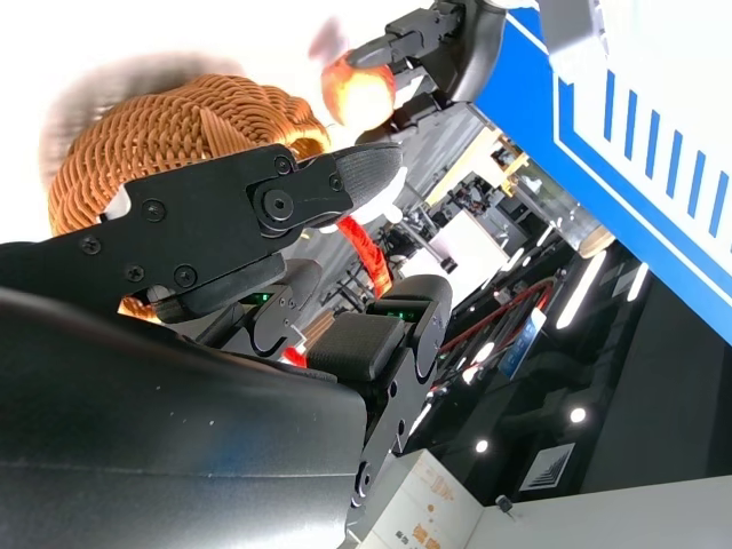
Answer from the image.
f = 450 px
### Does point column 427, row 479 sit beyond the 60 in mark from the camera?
yes

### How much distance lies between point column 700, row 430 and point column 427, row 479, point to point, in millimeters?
1638 mm

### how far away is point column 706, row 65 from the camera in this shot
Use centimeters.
89.8 cm

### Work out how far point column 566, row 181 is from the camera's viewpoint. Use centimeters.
121.4 cm

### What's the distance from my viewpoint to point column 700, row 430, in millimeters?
2510 mm

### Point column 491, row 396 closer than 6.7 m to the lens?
yes

